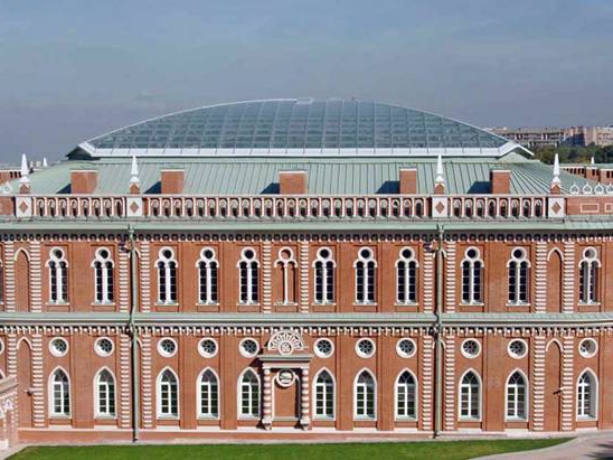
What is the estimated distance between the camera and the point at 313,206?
4804cm

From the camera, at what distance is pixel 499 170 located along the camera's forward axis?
160 feet

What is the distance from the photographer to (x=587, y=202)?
4761cm

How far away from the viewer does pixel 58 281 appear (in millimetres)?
48563

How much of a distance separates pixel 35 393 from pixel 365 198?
18.7 m

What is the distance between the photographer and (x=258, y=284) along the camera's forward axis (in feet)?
159

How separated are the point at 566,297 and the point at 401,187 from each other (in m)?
9.49

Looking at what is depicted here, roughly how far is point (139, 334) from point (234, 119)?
15382mm

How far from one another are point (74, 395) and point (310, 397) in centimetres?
1154

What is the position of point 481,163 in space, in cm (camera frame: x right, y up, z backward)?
(927, 349, -5289)

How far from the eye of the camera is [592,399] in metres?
48.6

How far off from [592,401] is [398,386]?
30.9 ft

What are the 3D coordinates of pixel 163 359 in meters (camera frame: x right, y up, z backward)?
(-6.95, -6.32, -48.54)

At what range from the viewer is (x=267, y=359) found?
4805 cm

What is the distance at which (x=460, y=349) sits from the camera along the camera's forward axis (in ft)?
158

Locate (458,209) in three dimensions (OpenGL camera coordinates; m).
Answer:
(7.23, 0.96, -47.68)

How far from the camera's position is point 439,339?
47.9 m

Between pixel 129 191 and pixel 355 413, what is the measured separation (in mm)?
15724
